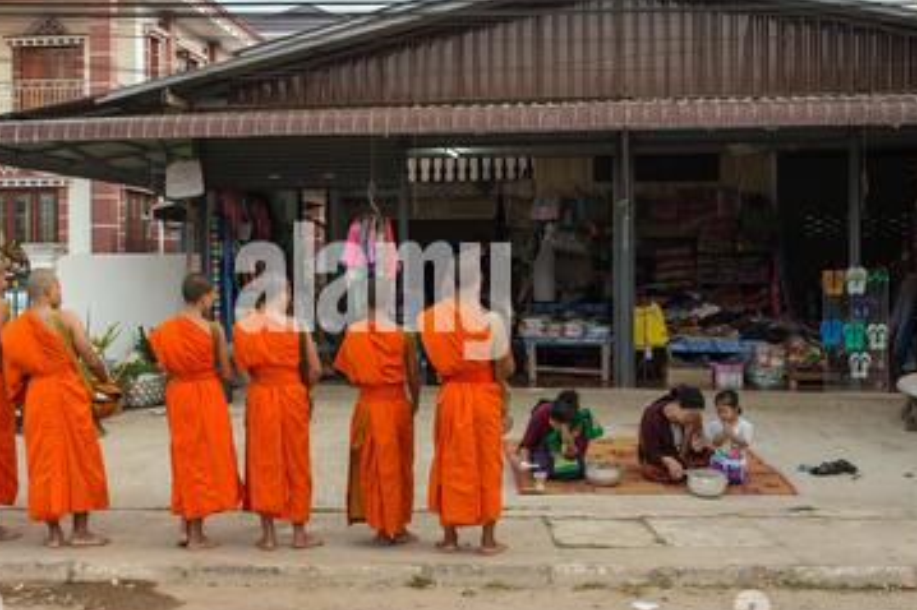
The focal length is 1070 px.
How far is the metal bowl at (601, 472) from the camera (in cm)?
850.0
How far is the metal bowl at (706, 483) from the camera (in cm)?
807.0
